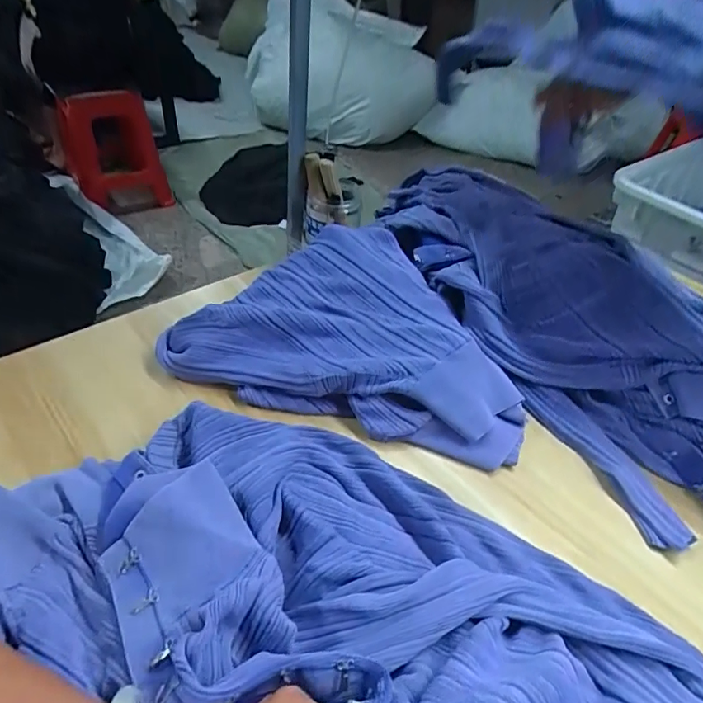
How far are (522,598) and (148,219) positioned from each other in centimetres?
224.2

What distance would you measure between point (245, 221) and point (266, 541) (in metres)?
1.999

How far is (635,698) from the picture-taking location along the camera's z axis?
0.324 m

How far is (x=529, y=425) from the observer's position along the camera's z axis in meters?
0.509

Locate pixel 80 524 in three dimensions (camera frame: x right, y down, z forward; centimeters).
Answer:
(-21.0, 13.4, 37.8)

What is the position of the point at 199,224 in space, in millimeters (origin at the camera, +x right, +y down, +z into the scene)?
(-640, -532, 2053)

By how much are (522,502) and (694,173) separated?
174.4 cm

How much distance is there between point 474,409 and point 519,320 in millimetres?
144

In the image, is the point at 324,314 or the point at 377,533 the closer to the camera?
the point at 377,533

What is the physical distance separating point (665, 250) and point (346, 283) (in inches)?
45.67

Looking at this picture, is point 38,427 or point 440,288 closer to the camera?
point 38,427

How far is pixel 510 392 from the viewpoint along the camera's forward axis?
519 mm

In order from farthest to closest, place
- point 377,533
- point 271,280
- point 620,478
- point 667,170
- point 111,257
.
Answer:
point 111,257, point 667,170, point 271,280, point 620,478, point 377,533

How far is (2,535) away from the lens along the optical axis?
38.0 centimetres

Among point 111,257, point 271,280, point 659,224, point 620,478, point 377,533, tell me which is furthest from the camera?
point 111,257

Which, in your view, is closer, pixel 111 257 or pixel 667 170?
pixel 667 170

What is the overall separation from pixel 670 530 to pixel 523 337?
0.754 ft

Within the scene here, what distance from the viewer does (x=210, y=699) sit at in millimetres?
264

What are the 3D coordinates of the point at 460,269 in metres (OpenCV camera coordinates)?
(0.130, -0.098, 0.582)

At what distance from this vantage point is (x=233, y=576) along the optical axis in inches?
12.88

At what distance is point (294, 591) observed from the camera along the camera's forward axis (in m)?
0.359

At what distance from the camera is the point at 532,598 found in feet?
1.161

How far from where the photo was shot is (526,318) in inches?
22.15
